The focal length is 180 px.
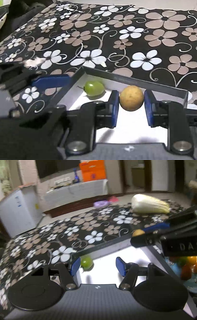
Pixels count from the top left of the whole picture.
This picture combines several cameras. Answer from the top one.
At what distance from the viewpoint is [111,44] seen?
390 millimetres

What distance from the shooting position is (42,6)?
4.178 feet

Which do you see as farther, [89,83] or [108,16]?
[108,16]

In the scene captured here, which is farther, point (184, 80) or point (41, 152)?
point (184, 80)

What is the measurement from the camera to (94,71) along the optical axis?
28.2 cm

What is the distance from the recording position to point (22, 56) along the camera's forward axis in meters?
0.464

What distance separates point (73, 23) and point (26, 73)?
1.176 ft

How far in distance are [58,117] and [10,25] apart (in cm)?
117.8

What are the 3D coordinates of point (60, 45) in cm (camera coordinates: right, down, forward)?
(-9.9, -8.5, 44.6)

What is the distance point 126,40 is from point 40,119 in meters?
0.332

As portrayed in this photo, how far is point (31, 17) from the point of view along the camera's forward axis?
1.149 meters

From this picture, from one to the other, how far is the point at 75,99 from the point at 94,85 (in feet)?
0.143

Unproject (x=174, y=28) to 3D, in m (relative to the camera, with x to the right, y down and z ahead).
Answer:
(0.170, -0.114, 0.364)

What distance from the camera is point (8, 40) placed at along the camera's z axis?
577 millimetres

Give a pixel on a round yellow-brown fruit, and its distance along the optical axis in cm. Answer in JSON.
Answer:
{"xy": [131, 98], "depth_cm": 13.3}

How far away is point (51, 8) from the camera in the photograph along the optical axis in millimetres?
673

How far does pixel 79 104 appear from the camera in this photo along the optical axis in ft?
0.958

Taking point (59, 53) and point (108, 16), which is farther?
point (108, 16)
